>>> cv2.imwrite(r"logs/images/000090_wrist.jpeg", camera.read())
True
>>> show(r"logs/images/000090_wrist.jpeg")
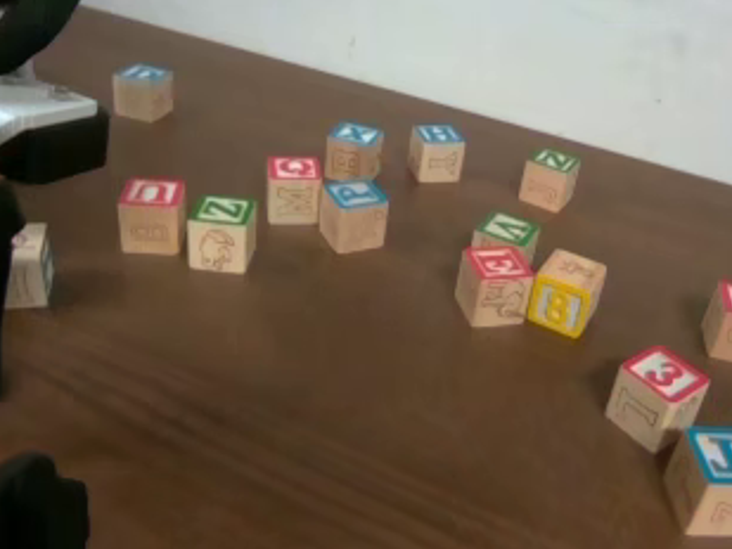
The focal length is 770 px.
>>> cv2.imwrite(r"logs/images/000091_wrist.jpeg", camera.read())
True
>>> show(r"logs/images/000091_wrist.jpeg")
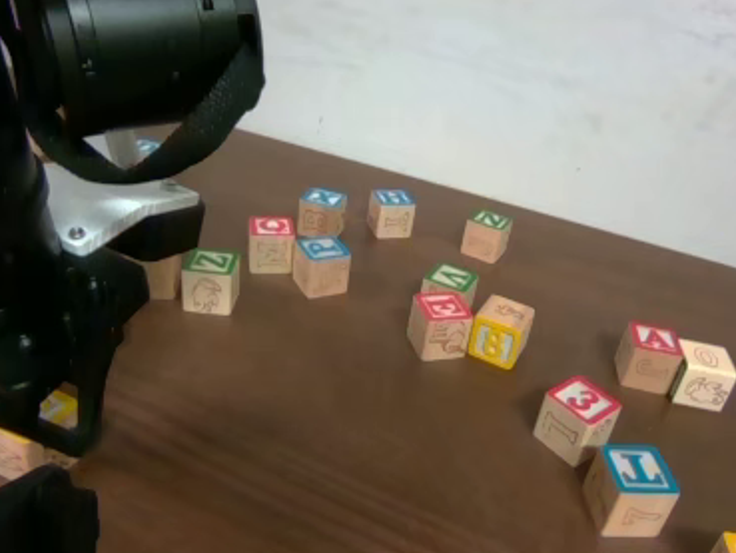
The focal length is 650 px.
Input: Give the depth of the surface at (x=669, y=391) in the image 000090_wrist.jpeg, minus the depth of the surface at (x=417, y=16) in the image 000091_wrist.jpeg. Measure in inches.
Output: -10.4 inches
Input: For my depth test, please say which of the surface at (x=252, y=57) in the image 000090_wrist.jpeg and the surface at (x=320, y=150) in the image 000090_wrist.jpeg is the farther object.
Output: The surface at (x=252, y=57) in the image 000090_wrist.jpeg
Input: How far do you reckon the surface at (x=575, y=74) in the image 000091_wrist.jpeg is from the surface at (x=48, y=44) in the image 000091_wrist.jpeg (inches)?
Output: Approx. 19.2 inches
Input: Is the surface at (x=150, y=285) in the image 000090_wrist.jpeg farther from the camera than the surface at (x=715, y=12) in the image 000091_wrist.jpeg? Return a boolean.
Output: False
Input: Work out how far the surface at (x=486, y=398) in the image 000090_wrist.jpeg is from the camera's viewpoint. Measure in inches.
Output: Approx. 14.2 inches
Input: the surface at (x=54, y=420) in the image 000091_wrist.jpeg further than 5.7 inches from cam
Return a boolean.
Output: True
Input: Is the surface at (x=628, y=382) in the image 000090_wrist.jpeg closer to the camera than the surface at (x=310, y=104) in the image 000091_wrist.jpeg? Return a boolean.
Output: True
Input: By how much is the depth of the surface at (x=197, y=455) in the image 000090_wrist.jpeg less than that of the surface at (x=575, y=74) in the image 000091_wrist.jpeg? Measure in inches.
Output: 9.3 inches
